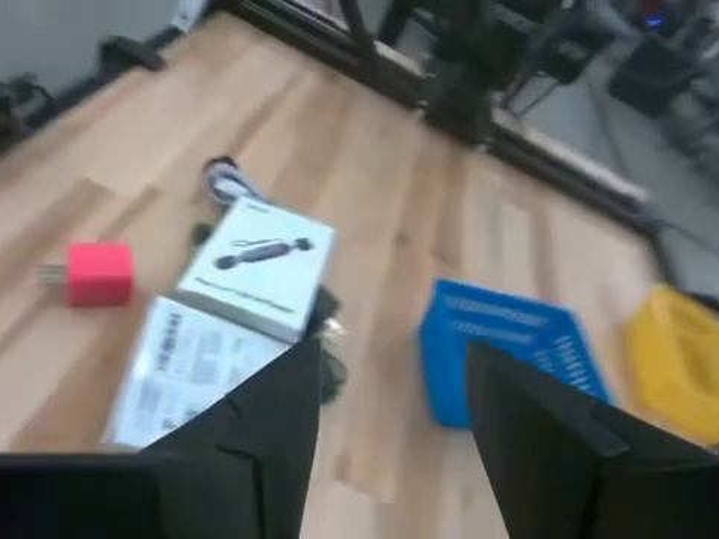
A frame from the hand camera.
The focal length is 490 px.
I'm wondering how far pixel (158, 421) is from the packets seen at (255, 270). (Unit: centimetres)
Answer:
Approximately 12.3 centimetres
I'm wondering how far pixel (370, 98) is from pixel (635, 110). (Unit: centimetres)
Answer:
Approximately 457.3 centimetres
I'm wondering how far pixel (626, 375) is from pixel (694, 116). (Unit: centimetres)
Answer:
Approximately 468.3 centimetres
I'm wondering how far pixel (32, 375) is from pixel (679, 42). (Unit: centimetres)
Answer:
Approximately 491.3 centimetres
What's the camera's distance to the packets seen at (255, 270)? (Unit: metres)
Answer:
Approximately 0.342 metres
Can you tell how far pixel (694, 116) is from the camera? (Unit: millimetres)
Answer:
Approximately 4188 millimetres
